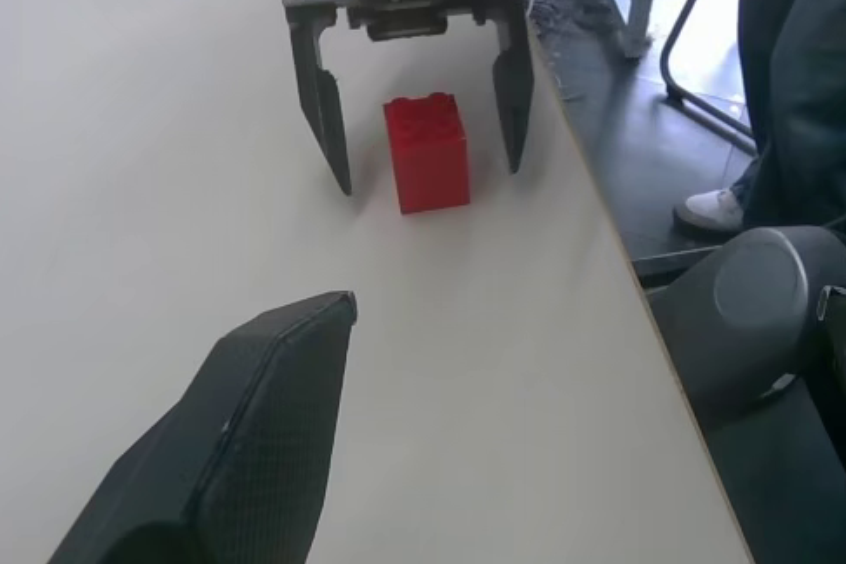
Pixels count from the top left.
Teleop here, how wide is the red cube so I can set the jaws? Answer: 2.8cm
Tell me the actual length of the red cube. Answer: 4.5cm
I want to know how far the red cube is from the camera. Answer: 26.7cm
